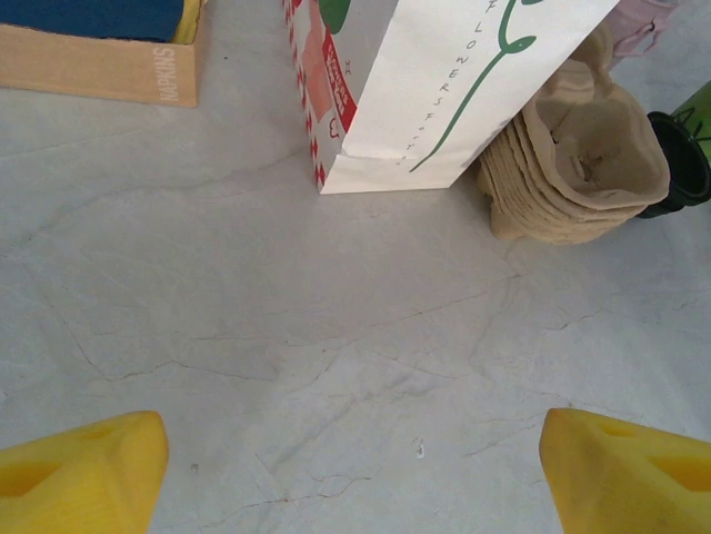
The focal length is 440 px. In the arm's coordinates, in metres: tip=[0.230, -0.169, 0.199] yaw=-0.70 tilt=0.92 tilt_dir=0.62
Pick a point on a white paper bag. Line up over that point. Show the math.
White paper bag: pixel (444, 89)
Going straight down, the gripper lands at: (253, 454)
Offset right in the picture: about 0.073 m
Offset up in the picture: about 0.179 m
Picture right, in the arm's axes = (cos(yaw), sin(yaw)) = (cos(-0.70), sin(-0.70)) = (0.765, -0.644)
Picture up, in the arm's axes = (-sin(yaw), cos(yaw)) = (0.644, 0.765)
Move = offset right * picture right + offset up * picture up = 0.073 * (0.765, -0.644) + 0.179 * (0.644, 0.765) = (0.171, 0.090) m
Target = tip + move = (0.230, -0.169) + (0.171, 0.090) = (0.401, -0.079) m
Length of the move = sqrt(0.171^2 + 0.090^2) = 0.193 m
Lined up before the move (within 0.02 m)? 0.193 >= 0.02, so no
